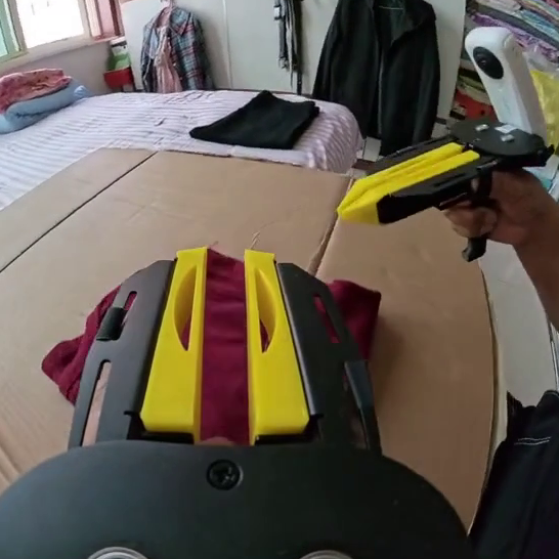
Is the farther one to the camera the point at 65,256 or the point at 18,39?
the point at 18,39

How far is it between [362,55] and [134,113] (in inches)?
67.16

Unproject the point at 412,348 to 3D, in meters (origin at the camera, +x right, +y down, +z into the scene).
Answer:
(0.198, 0.102, 0.404)

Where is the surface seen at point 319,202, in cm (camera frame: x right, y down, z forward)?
(9.3, -16.9, 62.8)

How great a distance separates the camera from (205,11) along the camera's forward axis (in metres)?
1.95

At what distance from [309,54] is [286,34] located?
0.27 meters

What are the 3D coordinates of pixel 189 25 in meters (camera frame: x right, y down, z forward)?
(-0.723, -2.399, 1.943)

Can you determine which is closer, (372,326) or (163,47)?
(372,326)

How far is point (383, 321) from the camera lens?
431 mm

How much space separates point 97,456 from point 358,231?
57.0cm

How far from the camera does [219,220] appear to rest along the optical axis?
58.1cm

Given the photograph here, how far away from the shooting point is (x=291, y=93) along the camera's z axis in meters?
2.30

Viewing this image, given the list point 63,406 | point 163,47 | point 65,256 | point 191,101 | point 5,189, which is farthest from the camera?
point 163,47

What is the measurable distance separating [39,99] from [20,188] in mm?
1642

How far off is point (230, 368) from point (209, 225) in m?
0.33

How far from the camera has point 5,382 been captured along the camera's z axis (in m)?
0.32

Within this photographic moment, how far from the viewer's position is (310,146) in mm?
943

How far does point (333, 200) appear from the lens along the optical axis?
0.63 meters

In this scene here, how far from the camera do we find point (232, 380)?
327 mm

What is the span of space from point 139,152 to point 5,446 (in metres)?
0.94

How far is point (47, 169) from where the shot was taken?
905 millimetres

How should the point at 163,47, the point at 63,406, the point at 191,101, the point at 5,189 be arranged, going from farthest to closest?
1. the point at 163,47
2. the point at 191,101
3. the point at 5,189
4. the point at 63,406
